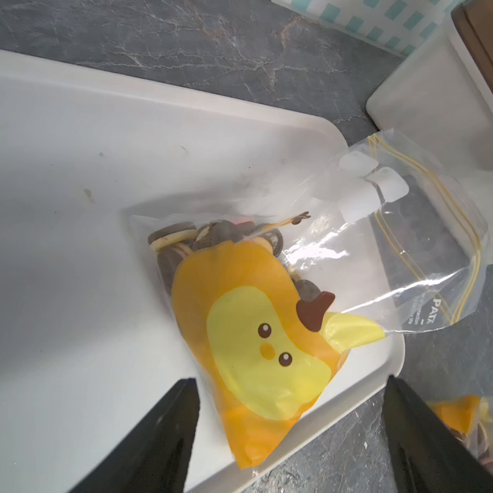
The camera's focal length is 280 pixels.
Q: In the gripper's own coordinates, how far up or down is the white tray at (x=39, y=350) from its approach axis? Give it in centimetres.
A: The TCP, moving up or down in the gripper's own frame to center on the white tray at (x=39, y=350), needs to go 2.6 centimetres down.
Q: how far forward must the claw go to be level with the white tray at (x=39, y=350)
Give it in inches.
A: Around 1.7 inches to go.
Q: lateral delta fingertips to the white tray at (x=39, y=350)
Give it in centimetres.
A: 13.1 centimetres left to line up with the white tray at (x=39, y=350).
